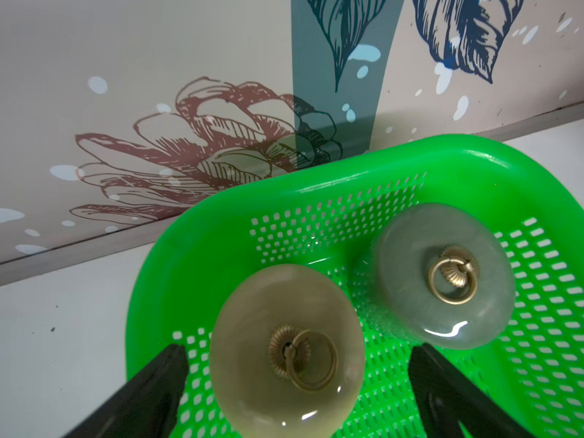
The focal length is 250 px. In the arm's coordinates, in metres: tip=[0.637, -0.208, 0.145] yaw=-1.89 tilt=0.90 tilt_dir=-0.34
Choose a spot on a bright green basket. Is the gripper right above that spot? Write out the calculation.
Bright green basket: pixel (565, 370)
Where the gripper would land: (298, 350)
Error right in the image: about 0.174 m
Error up in the image: about -0.014 m
Image right, in the arm's axes = (cos(yaw), sin(yaw)) = (cos(-1.89), sin(-1.89)) = (-0.314, -0.949)
Image up, in the arm's axes = (-sin(yaw), cos(yaw)) = (0.949, -0.314)
Move = error right * image right + error up * image up = 0.174 * (-0.314, -0.949) + (-0.014) * (0.949, -0.314) = (-0.068, -0.161) m
Target = tip + move = (0.637, -0.208) + (-0.068, -0.161) = (0.569, -0.369) m
Distance to move = sqrt((-0.068)^2 + (-0.161)^2) = 0.175 m
Lined up (within 0.02 m)? 0.175 >= 0.02, so no
